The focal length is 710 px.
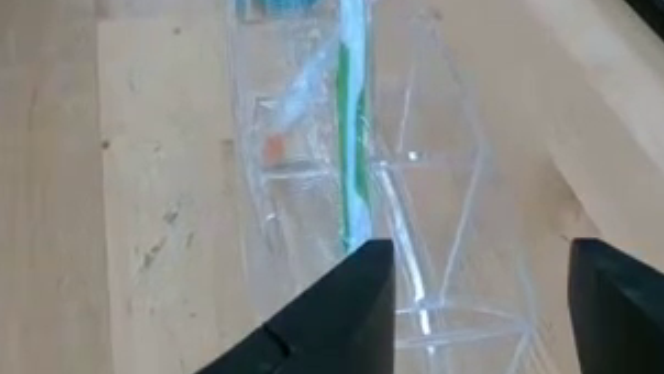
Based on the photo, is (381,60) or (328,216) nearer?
(328,216)

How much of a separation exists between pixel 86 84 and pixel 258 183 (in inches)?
3.83

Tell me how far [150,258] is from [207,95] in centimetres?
9.2

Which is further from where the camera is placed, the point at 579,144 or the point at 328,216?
the point at 579,144

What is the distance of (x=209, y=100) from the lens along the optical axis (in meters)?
0.325

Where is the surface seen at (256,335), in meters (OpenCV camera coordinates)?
(-0.007, 0.015, 0.075)

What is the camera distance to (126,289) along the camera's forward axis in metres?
0.254

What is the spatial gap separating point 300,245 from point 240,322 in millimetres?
39

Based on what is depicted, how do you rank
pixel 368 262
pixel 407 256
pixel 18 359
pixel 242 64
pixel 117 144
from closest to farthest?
pixel 368 262
pixel 18 359
pixel 407 256
pixel 117 144
pixel 242 64

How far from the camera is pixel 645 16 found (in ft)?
1.289

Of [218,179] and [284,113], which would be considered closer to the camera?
[218,179]

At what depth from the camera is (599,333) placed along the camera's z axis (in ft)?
0.294

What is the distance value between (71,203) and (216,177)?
5.4cm

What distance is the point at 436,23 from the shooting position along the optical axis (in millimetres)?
382

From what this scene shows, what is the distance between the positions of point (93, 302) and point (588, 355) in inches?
7.63

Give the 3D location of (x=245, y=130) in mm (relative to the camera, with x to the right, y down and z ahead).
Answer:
(-36, -25, 313)

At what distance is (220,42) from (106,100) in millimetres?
65

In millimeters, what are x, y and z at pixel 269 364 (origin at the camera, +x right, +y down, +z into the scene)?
(-6, 16, 68)

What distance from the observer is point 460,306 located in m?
0.255

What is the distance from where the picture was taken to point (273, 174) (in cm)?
29.5

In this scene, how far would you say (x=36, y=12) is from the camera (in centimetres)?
36.3

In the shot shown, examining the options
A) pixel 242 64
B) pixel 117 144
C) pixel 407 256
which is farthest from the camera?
pixel 242 64

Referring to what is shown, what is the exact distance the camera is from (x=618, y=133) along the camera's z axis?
32.5 cm
